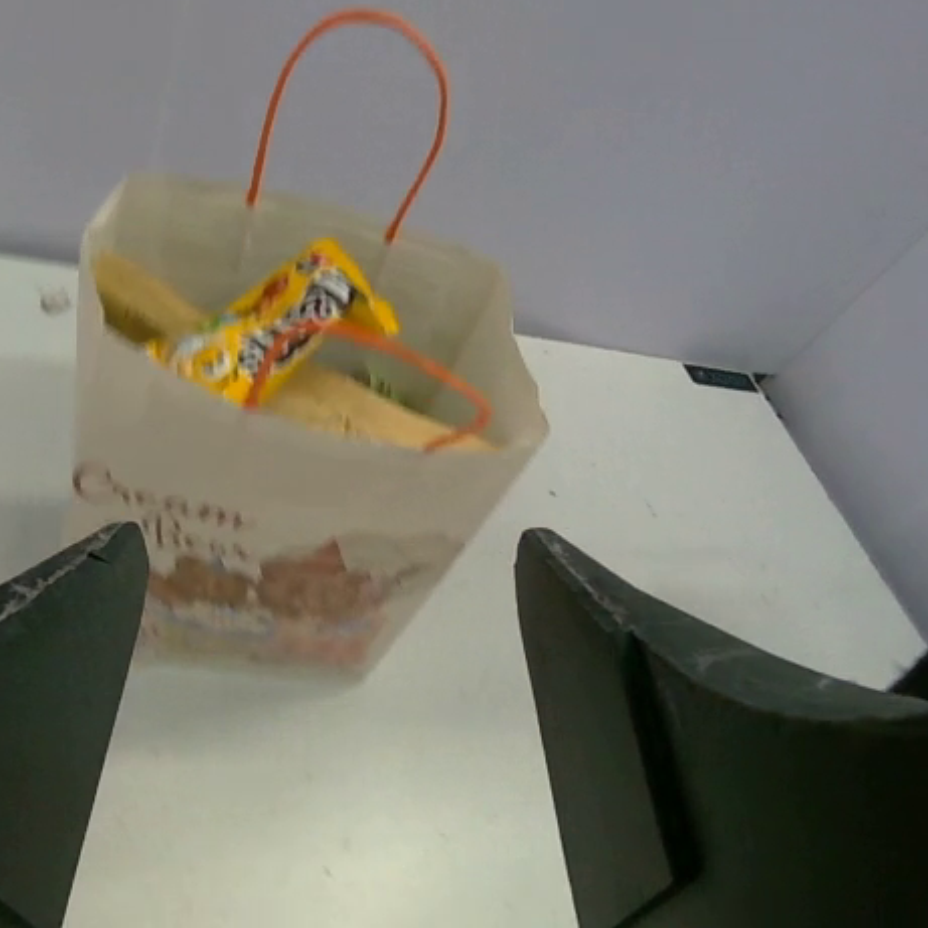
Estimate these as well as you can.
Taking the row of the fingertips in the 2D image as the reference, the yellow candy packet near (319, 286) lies above it.
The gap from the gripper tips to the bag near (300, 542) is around 0.23 meters.
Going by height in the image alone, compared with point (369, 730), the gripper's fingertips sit higher.
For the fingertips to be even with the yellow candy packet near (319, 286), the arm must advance 0.20 meters.
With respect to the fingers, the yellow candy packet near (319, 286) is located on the left.
